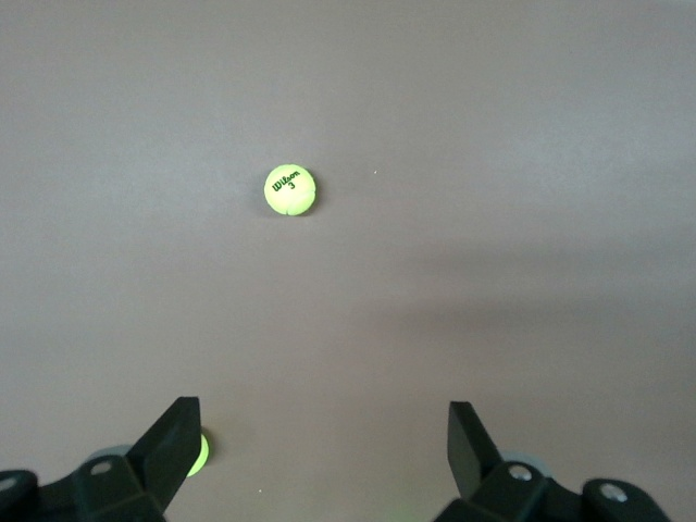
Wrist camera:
### What is the true 3D distance from the spot at (472, 91) to the ball at (289, 190)? Reply in plain English.
Best guess: 296 millimetres.

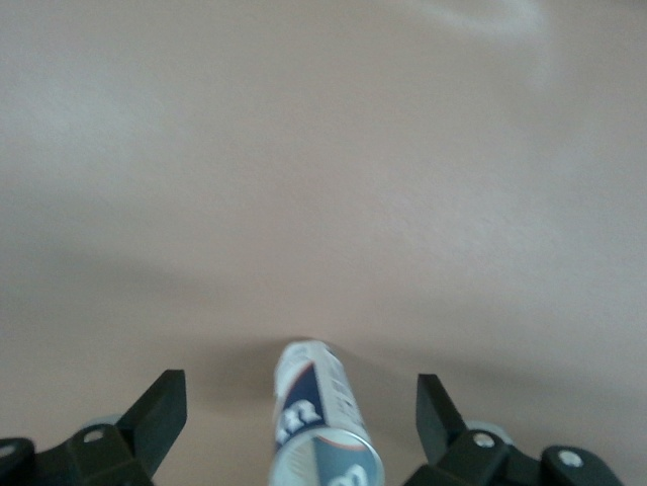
### What is the true 3D distance from the spot at (368, 328) to the spot at (147, 68)? Reply in plain English.
Best guess: 384 millimetres.

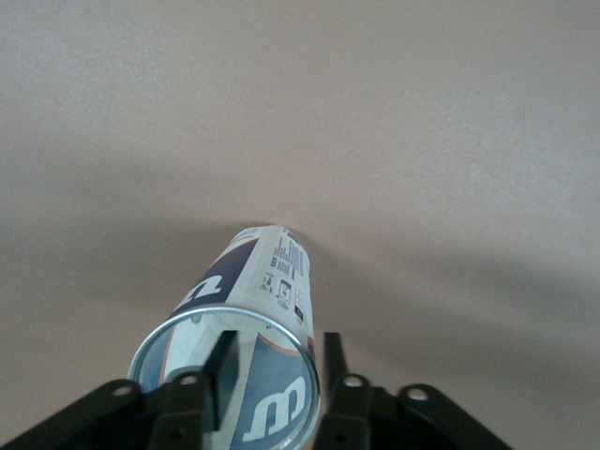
### What is the true 3D distance from the can at (267, 272) to the spot at (452, 235)? Reply in plain English.
Best guess: 216 millimetres.

